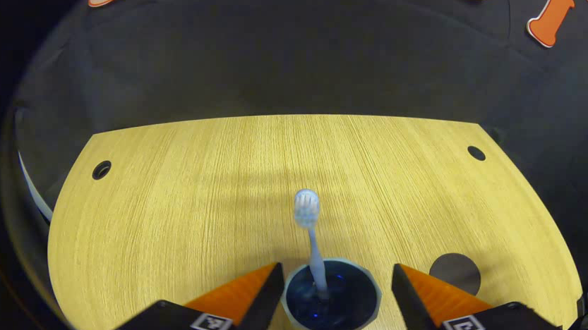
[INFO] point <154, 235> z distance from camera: 0.276 metres
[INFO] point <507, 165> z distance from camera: 0.400 metres
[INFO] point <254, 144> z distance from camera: 0.411 metres
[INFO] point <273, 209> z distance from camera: 0.317 metres
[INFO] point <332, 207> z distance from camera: 0.323 metres
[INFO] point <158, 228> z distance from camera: 0.284 metres
